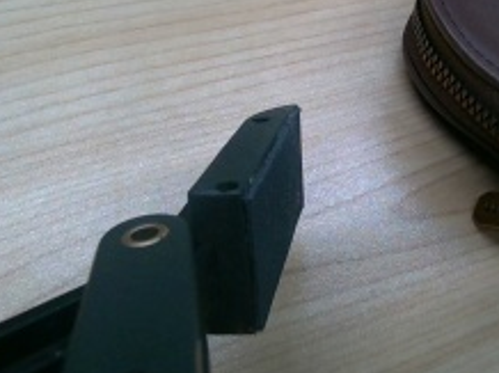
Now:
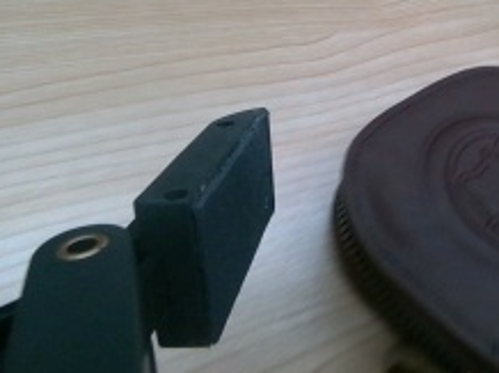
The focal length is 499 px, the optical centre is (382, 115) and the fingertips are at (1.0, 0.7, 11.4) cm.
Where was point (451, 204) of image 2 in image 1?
out of view
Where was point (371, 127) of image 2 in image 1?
out of view
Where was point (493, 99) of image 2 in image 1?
out of view
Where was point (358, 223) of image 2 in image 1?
[447, 25]
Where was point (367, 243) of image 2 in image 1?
[460, 45]
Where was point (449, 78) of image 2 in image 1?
out of view
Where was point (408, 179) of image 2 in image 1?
out of view
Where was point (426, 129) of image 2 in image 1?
out of view
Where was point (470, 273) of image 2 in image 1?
out of view
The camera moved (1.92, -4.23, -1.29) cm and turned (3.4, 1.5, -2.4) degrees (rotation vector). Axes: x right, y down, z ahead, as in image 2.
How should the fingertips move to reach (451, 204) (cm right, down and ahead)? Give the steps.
Same point in image 1: out of view, so can't triangulate
Depth: about 14.4 cm
Right of the camera = (x - centre x) * depth / focal length = (451 - 382) * 14.4 / 499 = 2.0 cm
Down from the camera = (y - centre y) * depth / focal length = (204 - 115) * 14.4 / 499 = 2.6 cm
From the fingertips = (right, down, depth) - fingertips = (2.0, 2.6, 14.4) - (1.0, 0.7, 11.4) = (1.0, 1.9, 3.0) cm
Is that point where the fingertips would close? no
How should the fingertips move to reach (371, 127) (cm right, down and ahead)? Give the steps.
Same point in image 1: out of view, so can't triangulate
Depth: about 15.5 cm
Right of the camera = (x - centre x) * depth / focal length = (371 - 382) * 15.5 / 499 = -0.3 cm
Down from the camera = (y - centre y) * depth / focal length = (127 - 115) * 15.5 / 499 = 0.4 cm
From the fingertips = (right, down, depth) - fingertips = (-0.3, 0.4, 15.5) - (1.0, 0.7, 11.4) = (-1.3, -0.3, 4.1) cm
Is that point where the fingertips would close? no
